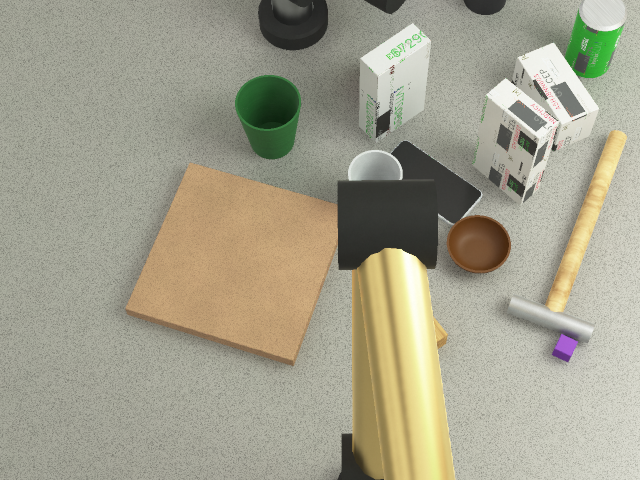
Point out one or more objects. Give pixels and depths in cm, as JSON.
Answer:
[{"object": "cup", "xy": [269, 112], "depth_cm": 162.2}, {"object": "hammer", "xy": [574, 254], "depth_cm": 151.3}]

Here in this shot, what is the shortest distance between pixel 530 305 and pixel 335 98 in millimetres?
422

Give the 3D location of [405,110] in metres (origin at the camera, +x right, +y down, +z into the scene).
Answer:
(0.120, -0.182, 1.607)

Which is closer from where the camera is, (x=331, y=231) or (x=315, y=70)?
(x=331, y=231)

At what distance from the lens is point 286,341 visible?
1472 millimetres

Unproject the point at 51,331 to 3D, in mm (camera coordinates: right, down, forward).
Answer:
(-354, 121, 1509)

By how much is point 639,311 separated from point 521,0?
522mm

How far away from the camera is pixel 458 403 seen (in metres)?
1.453

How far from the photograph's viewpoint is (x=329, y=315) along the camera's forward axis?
1.510 metres

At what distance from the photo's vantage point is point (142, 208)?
1587 mm

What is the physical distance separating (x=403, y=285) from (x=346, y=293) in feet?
1.898

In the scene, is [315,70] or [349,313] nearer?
[349,313]

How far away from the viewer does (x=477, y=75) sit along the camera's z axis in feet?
5.485

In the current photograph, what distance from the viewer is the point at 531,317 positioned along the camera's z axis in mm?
1480

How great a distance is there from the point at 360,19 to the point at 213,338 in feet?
1.814

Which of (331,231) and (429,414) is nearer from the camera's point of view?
(429,414)

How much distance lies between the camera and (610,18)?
1.562 m

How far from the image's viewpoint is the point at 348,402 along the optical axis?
145.6 cm
